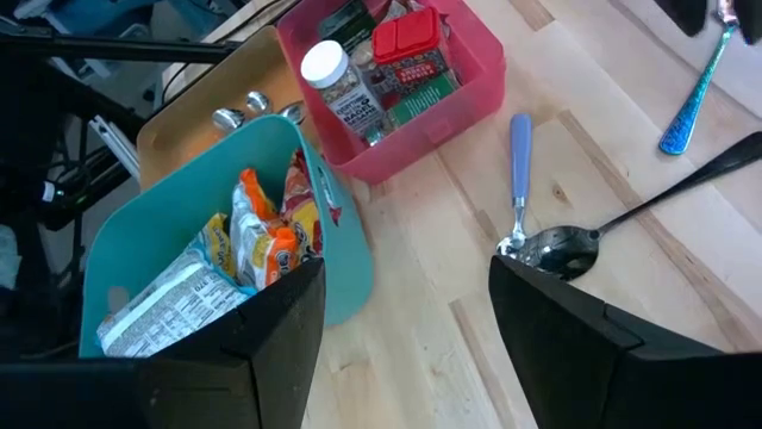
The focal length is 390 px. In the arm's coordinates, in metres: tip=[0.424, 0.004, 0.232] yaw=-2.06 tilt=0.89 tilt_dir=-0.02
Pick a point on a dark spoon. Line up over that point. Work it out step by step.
Dark spoon: pixel (569, 248)
Going straight down, the gripper lands at: (542, 343)
Error right in the image ≈ 0.032 m
Error up in the image ≈ 0.067 m
Image right, in the arm's axes = (cos(yaw), sin(yaw)) = (cos(-2.06), sin(-2.06)) = (-0.470, -0.883)
Image up, in the arm's axes = (-sin(yaw), cos(yaw)) = (0.883, -0.470)
Move = error right · image right + error up · image up = 0.032 · (-0.470, -0.883) + 0.067 · (0.883, -0.470) = (0.044, -0.060) m
New position = tip + move = (0.424, 0.004) + (0.044, -0.060) = (0.468, -0.056) m
Distance to move = √(0.044² + (-0.060)²) = 0.074 m
Lined up already (within 0.02 m)? 0.074 ≥ 0.02, so no
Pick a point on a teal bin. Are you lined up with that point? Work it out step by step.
Teal bin: pixel (345, 277)
Going straight down, the gripper lands at: (542, 343)
Error right in the image ≈ -0.138 m
Error up in the image ≈ 0.053 m
Image right, in the arm's axes = (cos(yaw), sin(yaw)) = (cos(-2.06), sin(-2.06)) = (-0.470, -0.883)
Image up, in the arm's axes = (-sin(yaw), cos(yaw)) = (0.883, -0.470)
Move = error right · image right + error up · image up = -0.138 · (-0.470, -0.883) + 0.053 · (0.883, -0.470) = (0.112, 0.097) m
New position = tip + move = (0.424, 0.004) + (0.112, 0.097) = (0.536, 0.101) m
Distance to move = √(0.112² + 0.097²) = 0.148 m
Lined up (within 0.02 m)? 0.148 ≥ 0.02, so no
